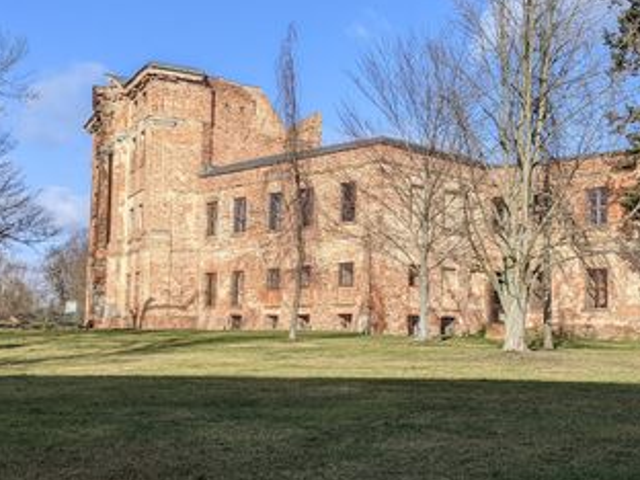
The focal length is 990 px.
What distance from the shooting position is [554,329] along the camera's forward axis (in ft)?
129

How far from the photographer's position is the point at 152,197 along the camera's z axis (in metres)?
47.1

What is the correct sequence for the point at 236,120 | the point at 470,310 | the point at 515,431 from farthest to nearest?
the point at 236,120
the point at 470,310
the point at 515,431

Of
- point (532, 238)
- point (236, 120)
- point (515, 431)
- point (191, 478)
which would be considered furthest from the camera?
point (236, 120)

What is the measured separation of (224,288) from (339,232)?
8.56 metres

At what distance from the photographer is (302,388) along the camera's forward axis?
1302cm

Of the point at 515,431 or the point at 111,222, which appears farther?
the point at 111,222

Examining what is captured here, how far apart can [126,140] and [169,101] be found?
221 inches

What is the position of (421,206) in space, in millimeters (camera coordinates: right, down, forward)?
(3165, -1056, 30771)

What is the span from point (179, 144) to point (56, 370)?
31673 millimetres

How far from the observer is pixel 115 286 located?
5205cm

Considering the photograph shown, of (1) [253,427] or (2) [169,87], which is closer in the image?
(1) [253,427]

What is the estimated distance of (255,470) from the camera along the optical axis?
724 cm

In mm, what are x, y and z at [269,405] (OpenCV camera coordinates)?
(-546, 1818, 11038)

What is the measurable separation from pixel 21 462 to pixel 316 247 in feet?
109

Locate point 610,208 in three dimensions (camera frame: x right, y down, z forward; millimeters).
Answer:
(11412, -1253, 38223)

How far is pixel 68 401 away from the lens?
36.9 feet

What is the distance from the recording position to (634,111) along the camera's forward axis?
32.1 meters

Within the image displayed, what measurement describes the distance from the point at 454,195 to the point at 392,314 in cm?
1171

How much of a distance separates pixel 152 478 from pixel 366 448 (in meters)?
1.91

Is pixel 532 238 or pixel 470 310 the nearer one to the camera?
pixel 532 238

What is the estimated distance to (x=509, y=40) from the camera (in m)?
22.9

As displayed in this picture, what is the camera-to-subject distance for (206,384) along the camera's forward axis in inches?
533
